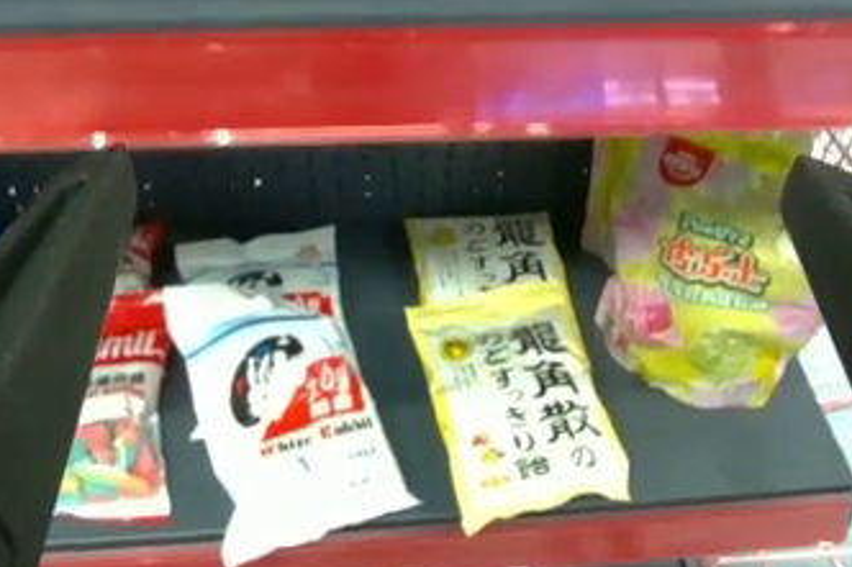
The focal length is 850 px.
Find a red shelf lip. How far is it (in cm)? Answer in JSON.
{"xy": [11, 91], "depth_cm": 29.0}
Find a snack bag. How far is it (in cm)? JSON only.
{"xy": [304, 460], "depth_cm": 57.5}
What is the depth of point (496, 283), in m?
0.704
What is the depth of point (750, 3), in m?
0.301
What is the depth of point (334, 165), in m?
0.716
